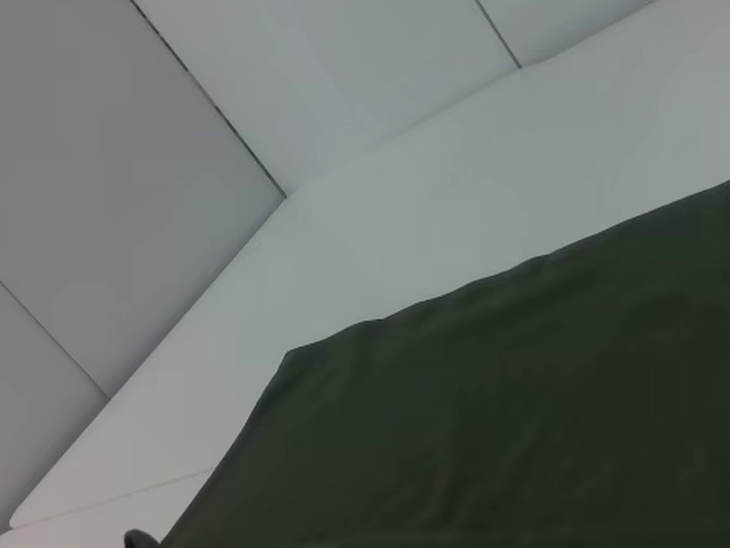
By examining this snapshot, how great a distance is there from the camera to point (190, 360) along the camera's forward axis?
0.988 meters

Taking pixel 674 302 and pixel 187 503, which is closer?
pixel 674 302

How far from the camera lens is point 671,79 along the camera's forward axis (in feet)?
2.454

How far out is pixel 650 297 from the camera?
0.498 meters

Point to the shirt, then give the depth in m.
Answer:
(600, 413), 0.440 m

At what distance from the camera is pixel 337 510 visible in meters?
0.533

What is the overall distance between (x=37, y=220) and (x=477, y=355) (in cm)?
64.4

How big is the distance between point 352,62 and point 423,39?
10.0 cm

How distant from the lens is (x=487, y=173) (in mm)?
860

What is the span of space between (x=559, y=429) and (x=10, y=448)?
2.231ft

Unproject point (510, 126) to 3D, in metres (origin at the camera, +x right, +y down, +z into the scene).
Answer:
(0.140, -0.143, 0.936)

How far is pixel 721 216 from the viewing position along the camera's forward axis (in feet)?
1.703

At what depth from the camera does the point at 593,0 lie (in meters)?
1.005

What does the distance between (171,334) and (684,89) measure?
0.654 m

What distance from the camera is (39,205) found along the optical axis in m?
1.061

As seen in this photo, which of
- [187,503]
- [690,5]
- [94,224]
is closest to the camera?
[187,503]

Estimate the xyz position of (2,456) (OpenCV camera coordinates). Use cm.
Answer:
(-34.6, 17.4, 96.1)

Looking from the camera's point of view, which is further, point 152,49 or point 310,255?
point 152,49
